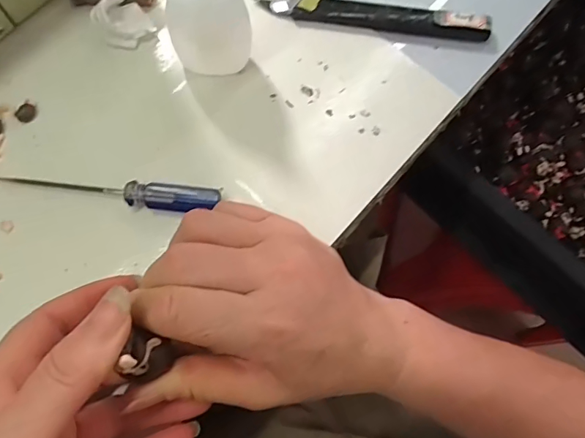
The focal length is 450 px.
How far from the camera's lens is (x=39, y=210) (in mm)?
242

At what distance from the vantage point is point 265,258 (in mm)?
189

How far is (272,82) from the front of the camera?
27.1 centimetres

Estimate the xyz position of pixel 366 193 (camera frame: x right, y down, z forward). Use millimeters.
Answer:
(42, -15, 257)

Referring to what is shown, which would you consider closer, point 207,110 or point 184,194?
point 184,194

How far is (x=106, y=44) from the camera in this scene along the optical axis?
0.883 feet

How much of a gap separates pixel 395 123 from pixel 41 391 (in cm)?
22.1

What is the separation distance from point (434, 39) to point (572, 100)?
1.349 ft

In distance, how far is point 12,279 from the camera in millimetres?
231

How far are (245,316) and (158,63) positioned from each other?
17.6cm

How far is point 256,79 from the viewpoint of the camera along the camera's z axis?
0.272 metres

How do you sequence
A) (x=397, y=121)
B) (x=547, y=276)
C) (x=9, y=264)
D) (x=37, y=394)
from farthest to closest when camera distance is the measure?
(x=547, y=276) → (x=397, y=121) → (x=9, y=264) → (x=37, y=394)

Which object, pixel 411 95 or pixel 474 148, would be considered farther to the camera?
pixel 474 148

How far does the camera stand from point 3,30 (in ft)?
0.866

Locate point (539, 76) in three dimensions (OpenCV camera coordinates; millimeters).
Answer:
(322, -186, 599)

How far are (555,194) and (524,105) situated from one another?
122 mm

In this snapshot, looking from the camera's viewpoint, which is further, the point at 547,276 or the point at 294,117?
the point at 547,276

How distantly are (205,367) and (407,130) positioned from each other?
0.174m

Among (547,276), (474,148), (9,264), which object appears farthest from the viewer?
(474,148)

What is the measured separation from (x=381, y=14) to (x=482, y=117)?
1.104 ft

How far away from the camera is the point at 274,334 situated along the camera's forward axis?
0.586ft

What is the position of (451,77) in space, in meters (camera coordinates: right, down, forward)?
(0.097, -0.086, 0.278)

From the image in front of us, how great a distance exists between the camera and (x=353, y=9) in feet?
0.911
